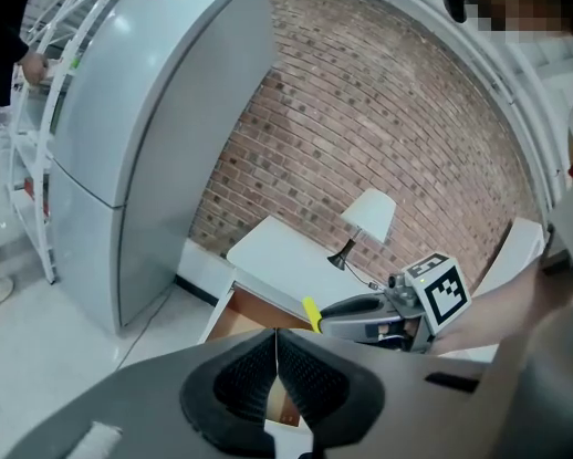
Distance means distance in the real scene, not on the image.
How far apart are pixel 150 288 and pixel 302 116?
122.7 cm

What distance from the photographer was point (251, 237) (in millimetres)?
512

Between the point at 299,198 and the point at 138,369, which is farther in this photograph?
the point at 299,198

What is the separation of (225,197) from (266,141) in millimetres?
384

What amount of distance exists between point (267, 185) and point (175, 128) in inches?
21.26

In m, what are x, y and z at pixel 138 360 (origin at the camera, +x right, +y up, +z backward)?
(-0.679, -0.595, -0.463)

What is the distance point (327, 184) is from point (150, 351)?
4.143 ft

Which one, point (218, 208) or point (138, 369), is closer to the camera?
point (138, 369)

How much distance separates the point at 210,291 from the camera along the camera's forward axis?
1.009m

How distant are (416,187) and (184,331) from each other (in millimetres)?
1602

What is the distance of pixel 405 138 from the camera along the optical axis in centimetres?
80.7

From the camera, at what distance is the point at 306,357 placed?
6.8 centimetres

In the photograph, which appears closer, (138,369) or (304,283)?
(138,369)

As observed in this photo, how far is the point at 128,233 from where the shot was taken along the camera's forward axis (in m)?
0.418

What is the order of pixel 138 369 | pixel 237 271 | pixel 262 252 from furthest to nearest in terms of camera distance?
pixel 262 252
pixel 237 271
pixel 138 369

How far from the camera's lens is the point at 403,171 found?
85.3cm

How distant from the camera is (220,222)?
3.124 feet

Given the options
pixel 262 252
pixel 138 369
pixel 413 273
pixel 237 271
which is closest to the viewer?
pixel 138 369

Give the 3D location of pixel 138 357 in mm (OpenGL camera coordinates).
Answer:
(-684, -589, -472)

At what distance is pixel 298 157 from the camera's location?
0.860m

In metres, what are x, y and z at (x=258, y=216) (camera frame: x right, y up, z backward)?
(-0.159, 0.077, -0.938)

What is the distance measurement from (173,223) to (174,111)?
1.651ft

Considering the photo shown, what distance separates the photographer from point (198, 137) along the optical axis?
1.818ft
